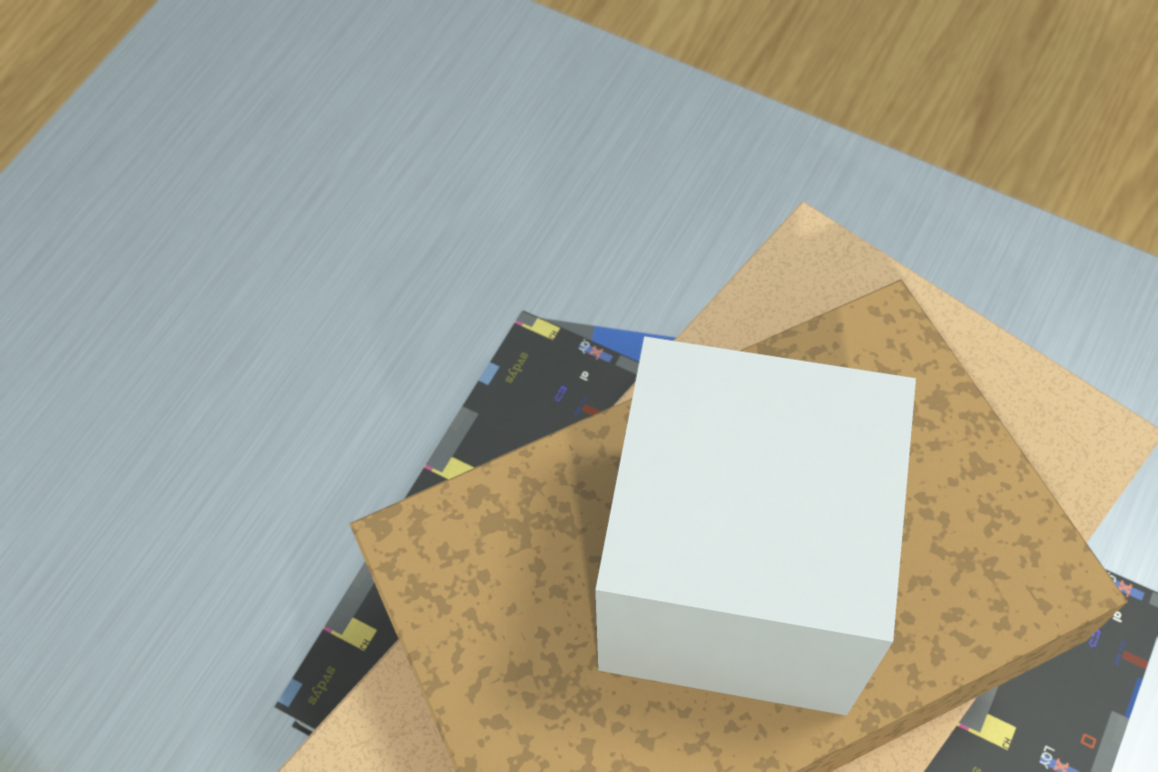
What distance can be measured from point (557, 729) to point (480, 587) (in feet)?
0.116

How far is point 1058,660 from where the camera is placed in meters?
0.361

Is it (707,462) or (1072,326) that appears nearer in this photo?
(707,462)

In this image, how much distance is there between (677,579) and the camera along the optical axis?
9.46 inches

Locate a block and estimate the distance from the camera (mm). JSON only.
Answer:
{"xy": [755, 526], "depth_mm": 245}

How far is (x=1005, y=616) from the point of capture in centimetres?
29.0

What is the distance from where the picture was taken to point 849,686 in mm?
262

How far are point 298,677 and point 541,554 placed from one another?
0.102 m

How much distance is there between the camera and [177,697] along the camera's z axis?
398mm

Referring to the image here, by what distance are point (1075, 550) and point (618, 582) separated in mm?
116

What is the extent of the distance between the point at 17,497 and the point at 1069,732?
1.050 feet

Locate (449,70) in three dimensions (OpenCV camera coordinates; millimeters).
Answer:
(-48, -118, 505)

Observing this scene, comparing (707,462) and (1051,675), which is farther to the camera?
(1051,675)

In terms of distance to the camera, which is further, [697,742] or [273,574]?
[273,574]

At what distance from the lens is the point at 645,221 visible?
0.472 m

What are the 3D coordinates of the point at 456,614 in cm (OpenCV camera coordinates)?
(-2.7, 4.9, 29.3)

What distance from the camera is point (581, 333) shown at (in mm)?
437

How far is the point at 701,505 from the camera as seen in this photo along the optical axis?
247 mm
